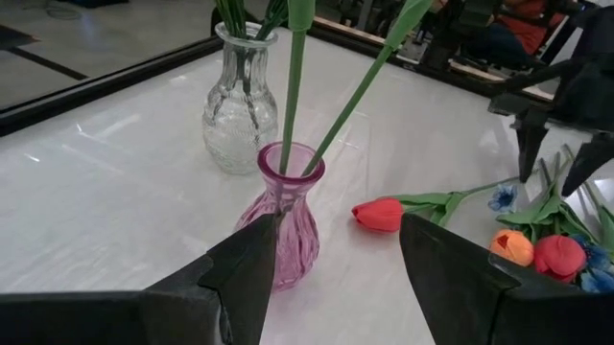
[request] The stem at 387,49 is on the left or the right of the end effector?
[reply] right
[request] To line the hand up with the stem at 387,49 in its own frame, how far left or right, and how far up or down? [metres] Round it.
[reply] right 0.02; up 0.06
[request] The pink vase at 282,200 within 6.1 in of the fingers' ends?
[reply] Yes
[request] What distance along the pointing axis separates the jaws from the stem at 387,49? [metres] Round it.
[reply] 0.05
